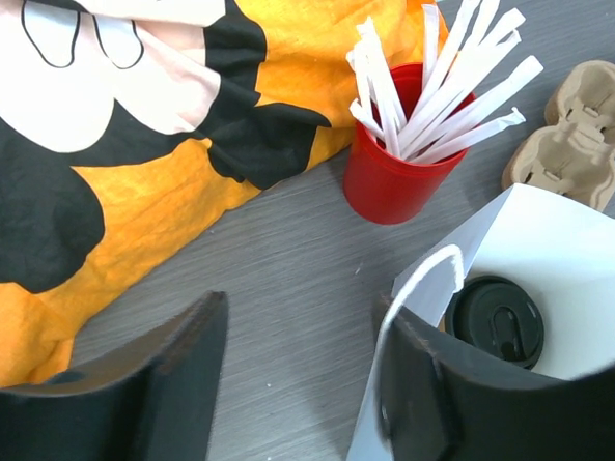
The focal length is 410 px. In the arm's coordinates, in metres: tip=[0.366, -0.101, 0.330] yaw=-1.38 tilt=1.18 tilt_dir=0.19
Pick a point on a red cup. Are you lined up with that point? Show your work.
Red cup: at (388, 189)
Where the gripper would land if lowered vertically: (302, 351)
Gap right in the image ≈ 0.085 m
Gap up in the image ≈ 0.148 m
Image right, in the arm's axes = (cos(yaw), sin(yaw)) = (cos(-1.38), sin(-1.38)) = (0.190, -0.982)
Image up, in the arm's axes = (-sin(yaw), cos(yaw)) = (0.982, 0.190)
Move = gap right × image right + gap up × image up = 0.085 × (0.190, -0.982) + 0.148 × (0.982, 0.190) = (0.161, -0.055) m
Target = tip + move = (0.366, -0.101) + (0.161, -0.055) = (0.527, -0.156) m
Length of the move = √(0.161² + (-0.055)²) = 0.170 m
Lined up (within 0.02 m)? 0.170 ≥ 0.02, so no
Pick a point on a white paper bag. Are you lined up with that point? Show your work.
White paper bag: at (572, 256)
Where the gripper would land if lowered vertically: (302, 351)
Gap right in the image ≈ 0.175 m
Gap up in the image ≈ 0.045 m
Image right, in the arm's axes = (cos(yaw), sin(yaw)) = (cos(-1.38), sin(-1.38)) = (0.190, -0.982)
Image up, in the arm's axes = (-sin(yaw), cos(yaw)) = (0.982, 0.190)
Move = gap right × image right + gap up × image up = 0.175 × (0.190, -0.982) + 0.045 × (0.982, 0.190) = (0.077, -0.163) m
Target = tip + move = (0.366, -0.101) + (0.077, -0.163) = (0.443, -0.264) m
Length of the move = √(0.077² + (-0.163)²) = 0.180 m
Lined up (within 0.02 m)? 0.180 ≥ 0.02, so no
